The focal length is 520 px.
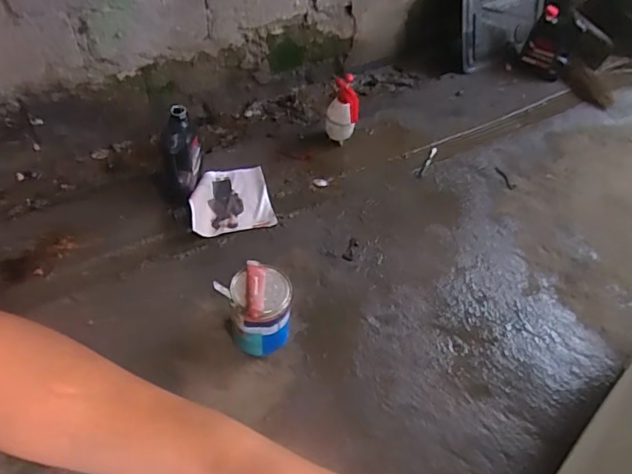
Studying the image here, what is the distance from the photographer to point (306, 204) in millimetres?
1755

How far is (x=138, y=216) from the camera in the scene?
173.1 cm

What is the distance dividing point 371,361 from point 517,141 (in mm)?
1085

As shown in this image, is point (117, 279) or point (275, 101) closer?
point (117, 279)

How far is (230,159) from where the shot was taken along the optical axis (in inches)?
71.73

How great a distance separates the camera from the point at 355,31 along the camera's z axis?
79.67 inches

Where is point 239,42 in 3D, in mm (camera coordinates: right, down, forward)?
(-270, -682, 1807)

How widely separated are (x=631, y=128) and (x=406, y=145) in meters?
0.923

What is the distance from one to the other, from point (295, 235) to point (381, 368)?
50.9 cm

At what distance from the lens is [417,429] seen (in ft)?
4.292

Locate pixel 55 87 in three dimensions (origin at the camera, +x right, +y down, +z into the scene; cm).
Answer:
(-82.3, -47.1, 162.7)

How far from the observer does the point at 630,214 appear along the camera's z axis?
1803 mm

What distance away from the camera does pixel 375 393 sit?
4.492ft

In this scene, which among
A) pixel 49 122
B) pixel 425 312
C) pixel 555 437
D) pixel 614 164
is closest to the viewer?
pixel 555 437

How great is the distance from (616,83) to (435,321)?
54.49 inches

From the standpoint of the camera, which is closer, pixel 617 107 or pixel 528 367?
pixel 528 367

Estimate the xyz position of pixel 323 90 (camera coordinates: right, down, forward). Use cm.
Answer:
(3.1, -59.8, 210.6)

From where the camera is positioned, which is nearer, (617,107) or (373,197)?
(373,197)

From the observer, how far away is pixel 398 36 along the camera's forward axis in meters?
2.087

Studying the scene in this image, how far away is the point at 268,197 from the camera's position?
5.770ft

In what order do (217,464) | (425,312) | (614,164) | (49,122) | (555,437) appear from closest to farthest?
1. (217,464)
2. (555,437)
3. (425,312)
4. (49,122)
5. (614,164)

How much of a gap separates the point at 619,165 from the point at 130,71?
1763 mm

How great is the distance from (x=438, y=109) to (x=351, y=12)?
497 millimetres
